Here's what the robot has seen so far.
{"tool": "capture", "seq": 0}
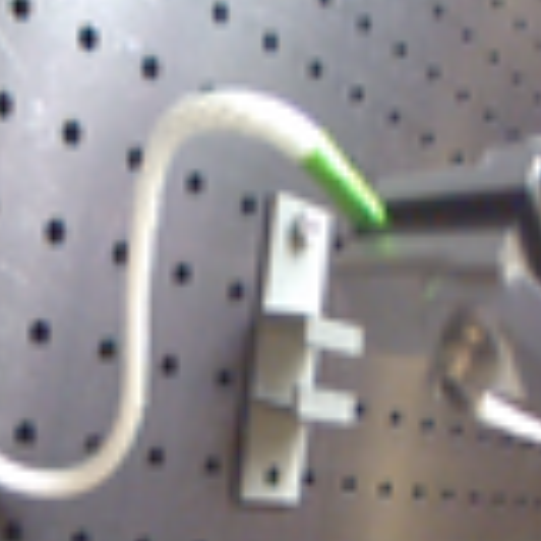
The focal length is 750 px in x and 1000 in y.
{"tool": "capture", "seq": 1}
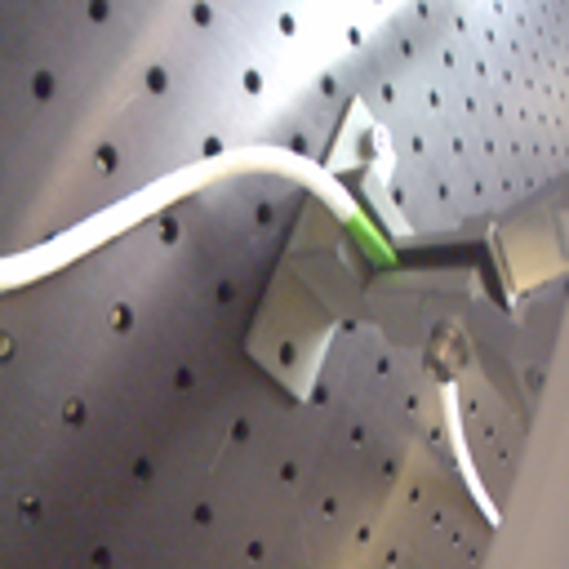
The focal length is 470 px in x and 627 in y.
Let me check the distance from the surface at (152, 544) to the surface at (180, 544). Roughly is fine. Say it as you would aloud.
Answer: nine millimetres
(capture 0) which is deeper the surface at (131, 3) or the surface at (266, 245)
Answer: the surface at (266, 245)
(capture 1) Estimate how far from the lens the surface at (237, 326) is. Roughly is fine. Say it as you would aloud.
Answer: one hundred fifty millimetres
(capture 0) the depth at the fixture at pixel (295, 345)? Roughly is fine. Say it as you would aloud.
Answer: two hundred seventy-three millimetres
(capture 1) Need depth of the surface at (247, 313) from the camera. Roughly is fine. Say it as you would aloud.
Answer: one hundred fifty-two millimetres
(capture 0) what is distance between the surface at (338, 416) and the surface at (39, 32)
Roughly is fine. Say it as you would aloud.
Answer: one hundred forty-four millimetres
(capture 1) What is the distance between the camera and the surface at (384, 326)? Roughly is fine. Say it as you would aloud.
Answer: one hundred thirty-nine millimetres
